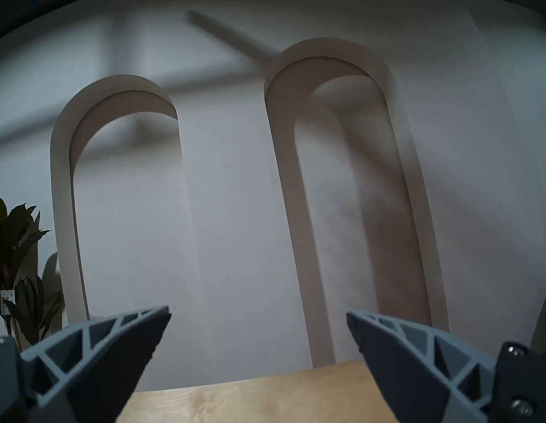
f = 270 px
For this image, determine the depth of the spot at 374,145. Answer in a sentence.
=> Relative to the camera, the spot at 374,145 sits at a depth of 5.6 feet.
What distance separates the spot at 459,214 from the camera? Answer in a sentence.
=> The spot at 459,214 is at a depth of 4.8 feet.
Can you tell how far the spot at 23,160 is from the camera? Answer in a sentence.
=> The spot at 23,160 lies at roughly 4.6 feet from the camera.
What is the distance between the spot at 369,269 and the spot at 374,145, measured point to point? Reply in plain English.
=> Straight-line distance, the spot at 369,269 to the spot at 374,145: 2.5 feet.
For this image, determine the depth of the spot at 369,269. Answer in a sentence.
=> In camera coordinates, the spot at 369,269 has a depth of 5.2 feet.
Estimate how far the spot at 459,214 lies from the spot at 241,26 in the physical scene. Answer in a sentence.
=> The spot at 241,26 and the spot at 459,214 are 5.5 feet apart.
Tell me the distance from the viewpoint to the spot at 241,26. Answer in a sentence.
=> From where the picture was taken, the spot at 241,26 is about 5.2 feet away.
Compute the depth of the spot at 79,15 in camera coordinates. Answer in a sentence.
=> From where the picture was taken, the spot at 79,15 is about 5.1 feet away.
